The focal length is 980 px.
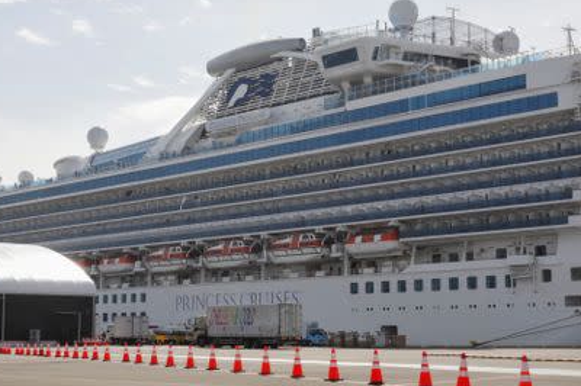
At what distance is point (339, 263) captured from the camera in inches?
2584

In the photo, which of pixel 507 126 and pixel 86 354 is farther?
pixel 507 126

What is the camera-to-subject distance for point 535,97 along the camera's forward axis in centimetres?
5390

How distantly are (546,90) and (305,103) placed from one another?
22.5m

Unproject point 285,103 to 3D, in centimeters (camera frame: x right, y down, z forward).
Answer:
(-40, -684, 7477)

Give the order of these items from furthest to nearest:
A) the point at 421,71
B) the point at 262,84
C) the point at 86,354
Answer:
the point at 262,84, the point at 421,71, the point at 86,354

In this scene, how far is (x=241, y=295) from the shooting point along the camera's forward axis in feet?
226

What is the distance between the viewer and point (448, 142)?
5953cm

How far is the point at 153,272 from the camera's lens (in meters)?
78.9

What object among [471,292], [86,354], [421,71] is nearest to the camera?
[86,354]

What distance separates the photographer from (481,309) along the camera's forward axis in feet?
177

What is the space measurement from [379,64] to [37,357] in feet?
114

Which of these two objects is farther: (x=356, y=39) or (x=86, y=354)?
(x=356, y=39)

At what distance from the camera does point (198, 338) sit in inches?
2328

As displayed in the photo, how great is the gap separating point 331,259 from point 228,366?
119 feet

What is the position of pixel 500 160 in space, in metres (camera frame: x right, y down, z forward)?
(12.03, -1.88, 56.46)

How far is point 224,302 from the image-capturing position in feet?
229

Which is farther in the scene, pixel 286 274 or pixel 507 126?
pixel 286 274

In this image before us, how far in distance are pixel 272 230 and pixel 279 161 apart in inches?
196

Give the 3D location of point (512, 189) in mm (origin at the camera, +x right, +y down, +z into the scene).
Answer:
(12484, -206, 55533)

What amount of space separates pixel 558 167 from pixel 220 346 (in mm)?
22147

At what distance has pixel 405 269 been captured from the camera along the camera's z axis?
58.3m

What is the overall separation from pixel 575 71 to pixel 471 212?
9849 millimetres
